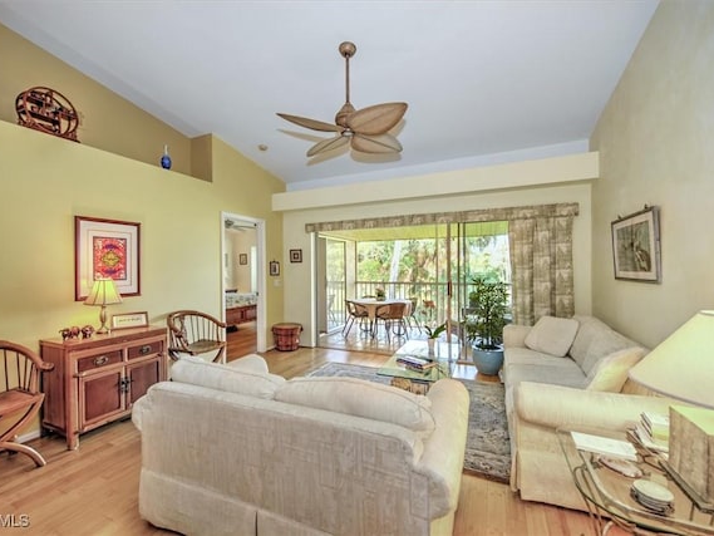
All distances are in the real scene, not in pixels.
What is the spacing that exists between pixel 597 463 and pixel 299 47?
3384mm

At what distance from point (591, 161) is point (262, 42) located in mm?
3613

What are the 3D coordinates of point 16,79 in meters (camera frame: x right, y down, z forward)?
(-3.07, -1.70, 2.85)

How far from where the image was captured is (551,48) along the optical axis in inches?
107

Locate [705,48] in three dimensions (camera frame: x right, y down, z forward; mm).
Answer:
(1830, -1154, 1810)

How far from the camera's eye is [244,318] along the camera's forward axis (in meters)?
7.29

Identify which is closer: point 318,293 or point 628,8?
point 628,8

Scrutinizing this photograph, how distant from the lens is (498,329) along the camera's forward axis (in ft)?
13.8

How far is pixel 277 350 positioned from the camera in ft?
17.6

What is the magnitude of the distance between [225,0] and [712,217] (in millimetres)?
3386

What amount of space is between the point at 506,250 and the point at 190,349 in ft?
13.7

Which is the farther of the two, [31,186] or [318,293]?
[318,293]

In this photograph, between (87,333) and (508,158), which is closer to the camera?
(87,333)

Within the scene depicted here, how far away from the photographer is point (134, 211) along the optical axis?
3410mm

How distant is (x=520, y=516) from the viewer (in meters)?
1.84

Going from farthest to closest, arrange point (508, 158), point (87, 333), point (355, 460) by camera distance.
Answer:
point (508, 158) > point (87, 333) > point (355, 460)

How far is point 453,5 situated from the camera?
2.39 meters

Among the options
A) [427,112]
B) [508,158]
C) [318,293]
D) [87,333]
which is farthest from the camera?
[318,293]

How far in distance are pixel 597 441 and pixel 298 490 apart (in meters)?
1.35

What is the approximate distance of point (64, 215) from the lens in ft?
9.21

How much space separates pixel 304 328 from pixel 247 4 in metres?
4.42

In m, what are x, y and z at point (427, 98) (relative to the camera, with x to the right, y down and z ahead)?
(0.72, -1.74, 3.42)

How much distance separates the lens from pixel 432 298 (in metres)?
7.19
